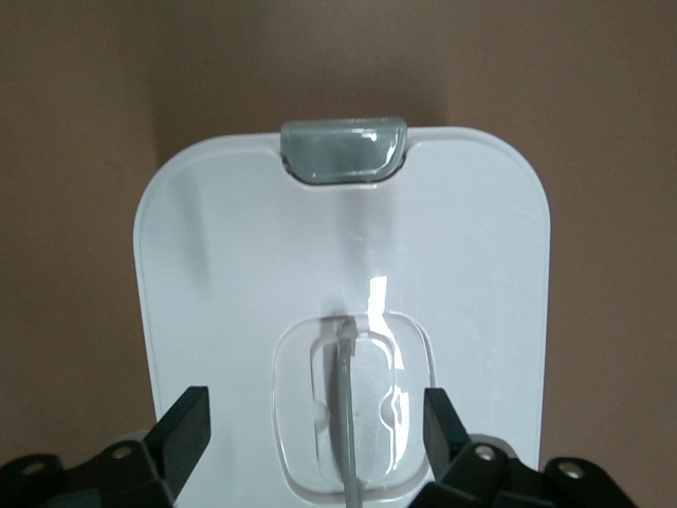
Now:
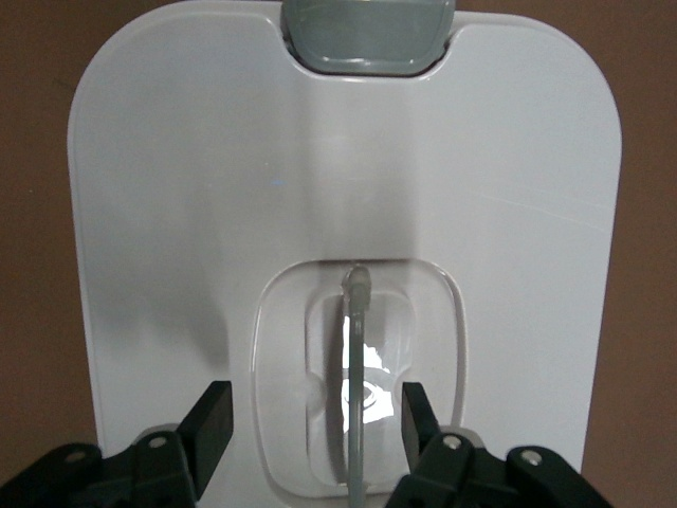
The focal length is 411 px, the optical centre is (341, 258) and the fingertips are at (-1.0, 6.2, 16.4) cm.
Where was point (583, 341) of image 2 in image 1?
[529, 368]
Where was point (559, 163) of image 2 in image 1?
[499, 234]
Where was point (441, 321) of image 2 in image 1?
[414, 358]
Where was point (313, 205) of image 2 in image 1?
[312, 278]
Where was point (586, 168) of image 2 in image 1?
[521, 236]
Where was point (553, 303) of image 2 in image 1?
[503, 340]
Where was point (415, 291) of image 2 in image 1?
[392, 337]
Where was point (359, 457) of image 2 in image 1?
[350, 462]
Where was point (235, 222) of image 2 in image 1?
[256, 292]
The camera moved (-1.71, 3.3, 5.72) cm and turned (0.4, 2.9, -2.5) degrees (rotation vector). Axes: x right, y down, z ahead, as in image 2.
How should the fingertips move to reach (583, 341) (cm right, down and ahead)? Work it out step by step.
In image 1: (529, 368)
Lens distortion: small
Corrected for the turn = (529, 368) rotated by (-0.4, -2.9, 2.5) degrees = (500, 376)
Shift in x = 500 - 583 = -83 px
Pixels from centre = 500 - 341 = 159 px
Depth = (focal length · move right - pixels from centre · move ahead) / shift = (411 · (-1.71) - 159 · 5.72) / (-83) = (-702.81 - 909.48) / (-83) = -1612.29 / (-83) = 19.4 cm
Right of the camera = (x - centre x) · depth / focal length = (583 - 341) · 19.4 / 411 = 11.4 cm
Down from the camera = (y - centre y) · depth / focal length = (341 - 258) · 19.4 / 411 = 3.9 cm
From the fingertips = (right, down, depth) - fingertips = (11.4, 3.9, 19.4) - (-1.0, 6.2, 16.4) = (12.4, -2.3, 3.0) cm
Between the fingers? no
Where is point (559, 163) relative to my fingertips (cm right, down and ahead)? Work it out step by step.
In image 1: (499, 234)
Lens distortion: small
Corrected for the turn = (499, 234) rotated by (-0.4, -2.9, 2.5) degrees = (476, 244)
Shift in x = 476 - 559 = -83 px
Pixels from centre = 476 - 341 = 135 px
Depth = (focal length · move right - pixels from centre · move ahead) / shift = (411 · (-1.71) - 135 · 5.72) / (-83) = (-702.81 - 772.2) / (-83) = -1475.01 / (-83) = 17.8 cm
Right of the camera = (x - centre x) · depth / focal length = (559 - 341) · 17.8 / 411 = 9.4 cm
Down from the camera = (y - centre y) · depth / focal length = (163 - 258) · 17.8 / 411 = -4.1 cm
From the fingertips = (right, down, depth) - fingertips = (9.4, -4.1, 17.8) - (-1.0, 6.2, 16.4) = (10.4, -10.3, 1.4) cm
Between the fingers? no
